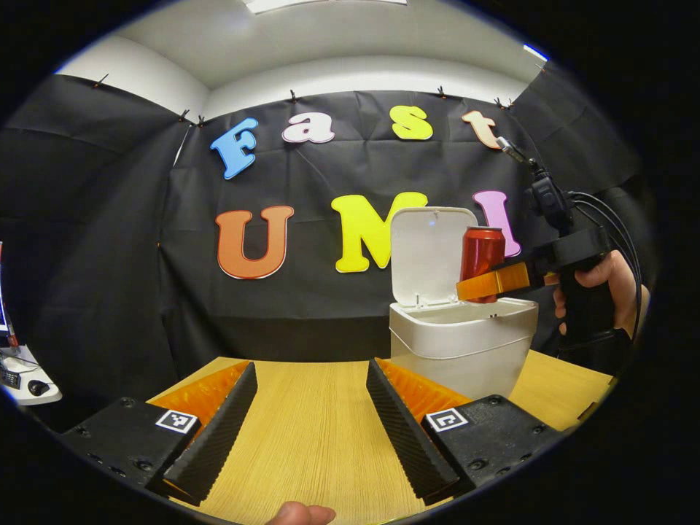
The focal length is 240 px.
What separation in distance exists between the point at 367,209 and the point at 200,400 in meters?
0.79

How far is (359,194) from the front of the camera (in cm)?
80.3

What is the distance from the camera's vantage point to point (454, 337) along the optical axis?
0.778 ft

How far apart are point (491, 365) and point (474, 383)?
3.6cm

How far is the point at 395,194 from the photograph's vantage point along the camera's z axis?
0.81 metres

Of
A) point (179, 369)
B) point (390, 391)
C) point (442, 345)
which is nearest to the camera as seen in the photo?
point (390, 391)

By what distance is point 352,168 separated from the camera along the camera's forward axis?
81.2 centimetres

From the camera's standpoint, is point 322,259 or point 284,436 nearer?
point 284,436

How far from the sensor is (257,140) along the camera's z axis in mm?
805

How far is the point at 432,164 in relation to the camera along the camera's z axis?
2.758 feet

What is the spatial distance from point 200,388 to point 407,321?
0.26 meters

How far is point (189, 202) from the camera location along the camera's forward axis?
0.73 m

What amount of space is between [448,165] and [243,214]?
85.3cm

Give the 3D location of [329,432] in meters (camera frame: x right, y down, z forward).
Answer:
(-0.021, 0.364, 0.327)

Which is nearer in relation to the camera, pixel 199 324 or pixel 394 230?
pixel 394 230

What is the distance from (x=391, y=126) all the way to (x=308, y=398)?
1.14m

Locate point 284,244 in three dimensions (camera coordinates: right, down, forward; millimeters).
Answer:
(-223, -70, 765)

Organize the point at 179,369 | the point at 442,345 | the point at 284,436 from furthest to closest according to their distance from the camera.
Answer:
the point at 179,369, the point at 284,436, the point at 442,345

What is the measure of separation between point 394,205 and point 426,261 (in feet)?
1.49

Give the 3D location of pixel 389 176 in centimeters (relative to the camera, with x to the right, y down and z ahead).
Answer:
(15.9, -36.9, 82.1)

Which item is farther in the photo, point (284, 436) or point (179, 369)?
point (179, 369)

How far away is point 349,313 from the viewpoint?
73.5cm

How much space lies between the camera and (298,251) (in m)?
0.76
